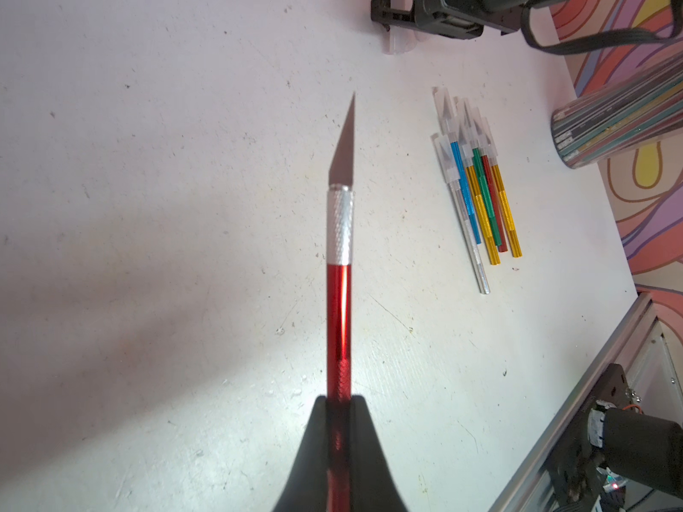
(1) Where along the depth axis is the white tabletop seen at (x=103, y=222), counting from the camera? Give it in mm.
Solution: Close to 135 millimetres.
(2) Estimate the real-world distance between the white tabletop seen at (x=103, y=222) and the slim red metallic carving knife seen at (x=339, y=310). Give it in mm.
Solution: About 131 millimetres apart.
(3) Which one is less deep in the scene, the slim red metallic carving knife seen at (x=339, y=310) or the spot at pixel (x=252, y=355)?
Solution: The slim red metallic carving knife seen at (x=339, y=310) is nearer.
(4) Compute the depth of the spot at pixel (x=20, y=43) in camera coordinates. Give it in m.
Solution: Roughly 0.127 metres.
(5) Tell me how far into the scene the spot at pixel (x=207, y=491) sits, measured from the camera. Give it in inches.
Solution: 5.6 inches.
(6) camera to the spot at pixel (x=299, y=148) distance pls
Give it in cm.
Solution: 19.4 centimetres, roughly.
